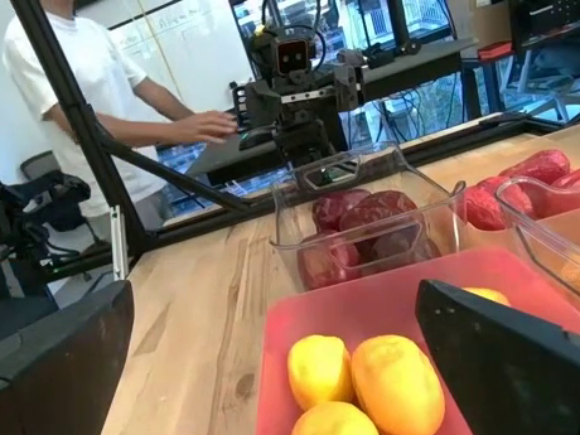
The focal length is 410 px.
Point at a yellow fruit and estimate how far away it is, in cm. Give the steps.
Pixel: (333, 429)
Edge pixels: (294, 428), (375, 428)
Size in the image = 375 − 294 = 81 px
Real size ≈ 4.6 cm
Depth = focal length × real size ÷ size in the image = 410 × 4.6 ÷ 81 = 23.3 cm
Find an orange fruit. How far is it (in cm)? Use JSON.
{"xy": [319, 372], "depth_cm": 28.8}
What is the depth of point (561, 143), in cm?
48.4
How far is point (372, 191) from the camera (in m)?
0.551
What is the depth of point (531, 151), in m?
0.575
